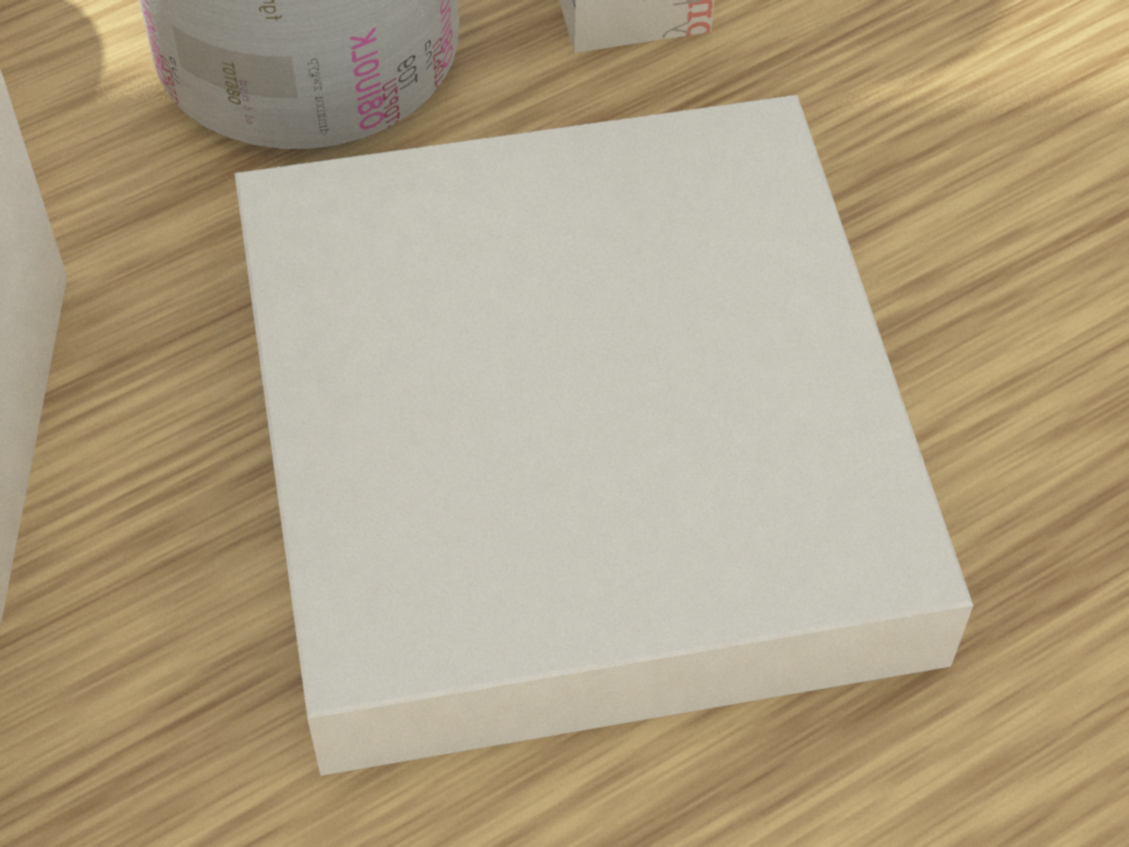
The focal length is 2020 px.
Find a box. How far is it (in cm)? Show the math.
Position in the image: (583, 435)
Edges: (274, 475), (892, 372)
Apparent size = √((892 − 274)² + (475 − 372)²) = 627 px
Physical size ≈ 13.1 cm
Distance = focal length × physical size ÷ apparent size = 2020 × 13.1 ÷ 627 = 42.2 cm
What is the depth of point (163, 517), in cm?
43.9
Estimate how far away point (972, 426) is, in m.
0.454
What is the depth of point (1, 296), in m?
0.420
